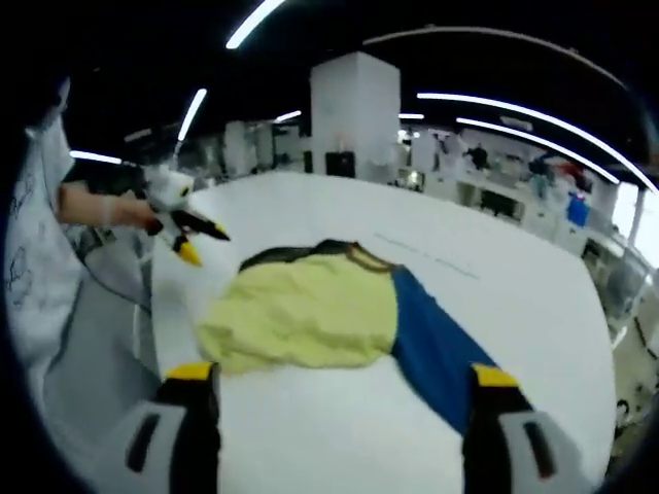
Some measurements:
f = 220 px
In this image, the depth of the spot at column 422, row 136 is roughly 1985 mm.
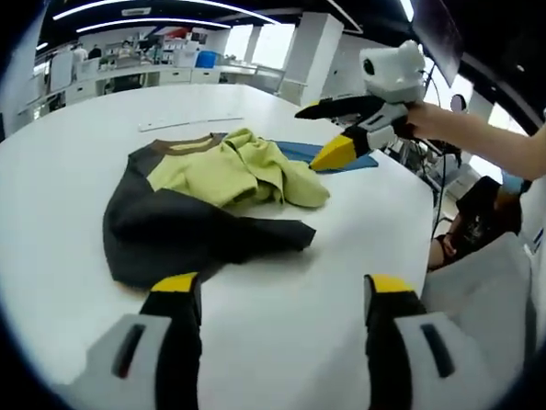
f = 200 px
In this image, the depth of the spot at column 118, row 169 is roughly 235 mm.
